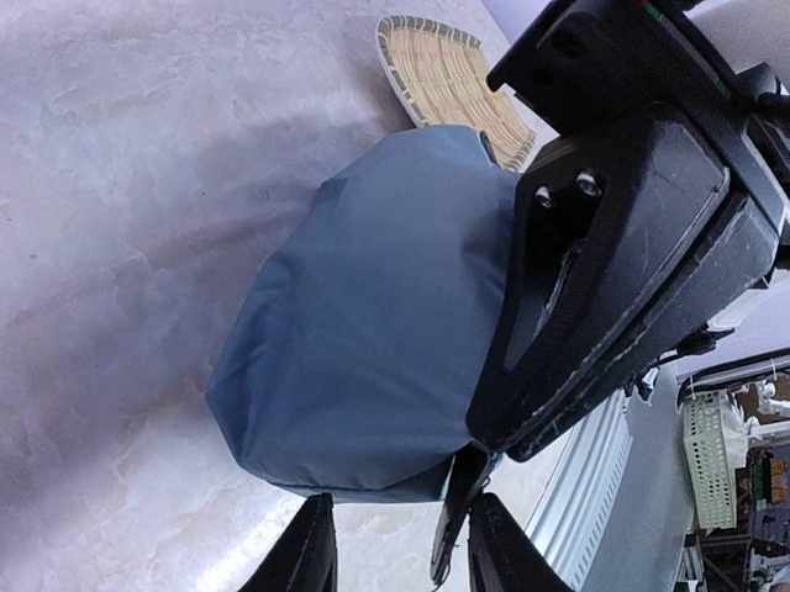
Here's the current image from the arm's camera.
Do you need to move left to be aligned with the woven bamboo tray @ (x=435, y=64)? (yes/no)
No
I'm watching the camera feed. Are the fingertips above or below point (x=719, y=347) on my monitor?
Below
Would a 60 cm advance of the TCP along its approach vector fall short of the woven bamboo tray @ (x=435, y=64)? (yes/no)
No
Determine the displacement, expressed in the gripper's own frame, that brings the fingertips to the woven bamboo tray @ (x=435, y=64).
3.6 cm to the right, 12.0 cm up, 35.9 cm forward
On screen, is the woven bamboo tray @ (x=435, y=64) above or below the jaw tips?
Above
